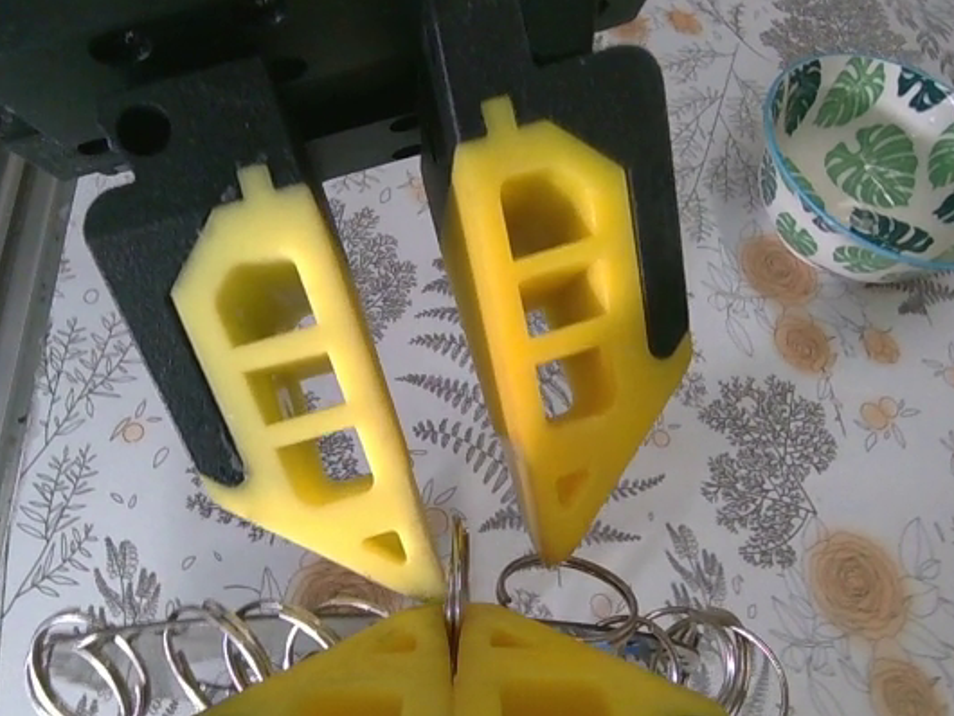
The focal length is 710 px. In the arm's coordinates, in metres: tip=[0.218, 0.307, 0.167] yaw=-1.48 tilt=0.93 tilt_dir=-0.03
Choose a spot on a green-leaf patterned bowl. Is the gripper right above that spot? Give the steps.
Green-leaf patterned bowl: pixel (888, 175)
Where the gripper would land: (368, 702)
Gap right in the picture ≈ 0.248 m
Gap up in the picture ≈ 0.235 m
Picture right, in the arm's axes = (cos(yaw), sin(yaw)) = (cos(-1.48), sin(-1.48)) = (0.091, -0.996)
Picture up, in the arm's axes = (-sin(yaw), cos(yaw)) = (0.996, 0.091)
Move = gap right × picture right + gap up × picture up = 0.248 × (0.091, -0.996) + 0.235 × (0.996, 0.091) = (0.257, -0.226) m
New position = tip + move = (0.218, 0.307) + (0.257, -0.226) = (0.475, 0.081) m
Distance to move = √(0.257² + (-0.226)²) = 0.342 m
Lined up (within 0.02 m)? 0.342 ≥ 0.02, so no
